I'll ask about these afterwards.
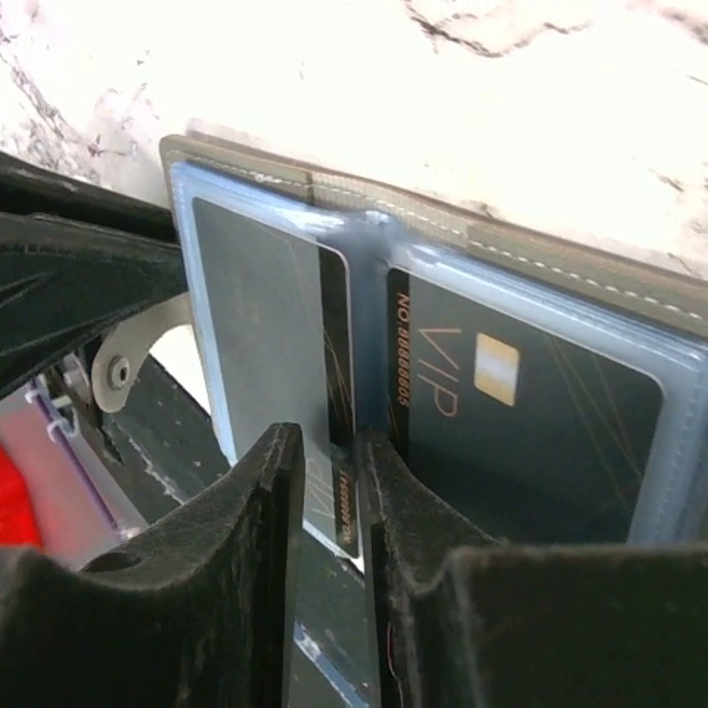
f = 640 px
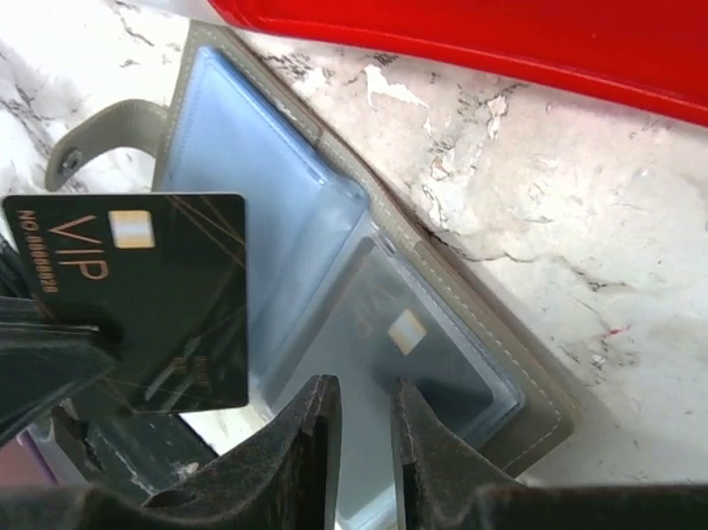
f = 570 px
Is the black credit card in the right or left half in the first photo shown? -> Right.
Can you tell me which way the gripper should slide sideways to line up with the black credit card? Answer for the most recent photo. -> Left.
